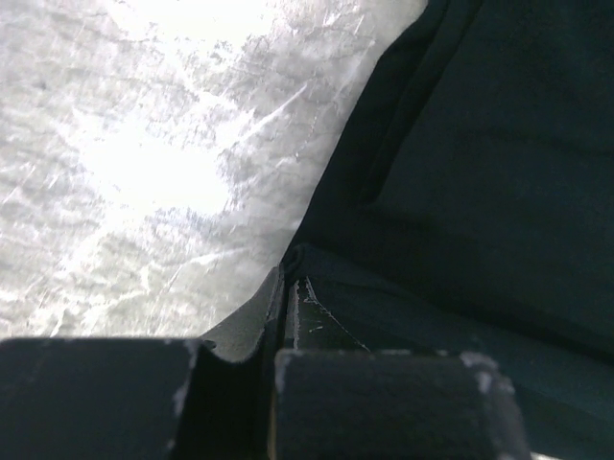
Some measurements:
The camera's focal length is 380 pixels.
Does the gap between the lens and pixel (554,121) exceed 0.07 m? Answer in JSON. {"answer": true}
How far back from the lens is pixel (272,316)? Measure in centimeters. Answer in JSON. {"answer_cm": 9.4}
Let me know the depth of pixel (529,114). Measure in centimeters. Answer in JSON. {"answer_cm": 13.8}
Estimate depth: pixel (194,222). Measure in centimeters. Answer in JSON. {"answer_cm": 15.8}
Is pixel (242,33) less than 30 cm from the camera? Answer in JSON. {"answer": true}
